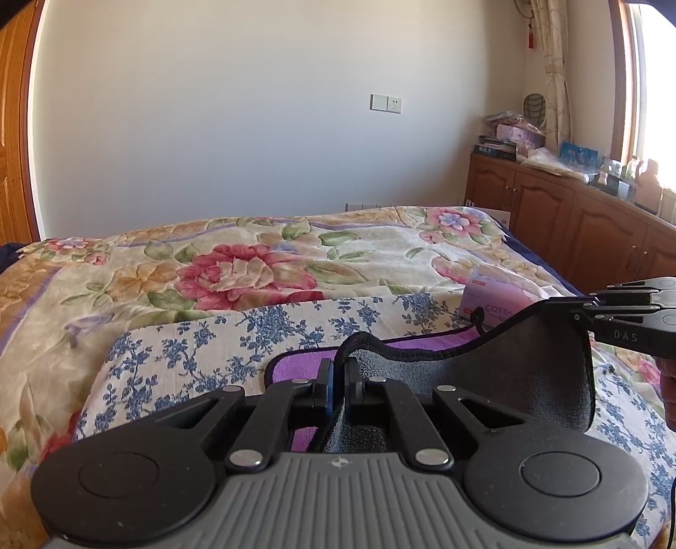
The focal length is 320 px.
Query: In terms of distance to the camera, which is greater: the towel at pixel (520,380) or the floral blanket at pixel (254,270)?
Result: Probably the floral blanket.
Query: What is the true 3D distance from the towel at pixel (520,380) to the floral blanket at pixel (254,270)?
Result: 0.480 metres or so.
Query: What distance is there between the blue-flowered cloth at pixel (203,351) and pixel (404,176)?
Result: Best guess: 1.500 metres.
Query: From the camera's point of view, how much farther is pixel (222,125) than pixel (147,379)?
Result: Something like 0.919 metres.
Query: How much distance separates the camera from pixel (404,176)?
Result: Somewhere near 1.576 metres.
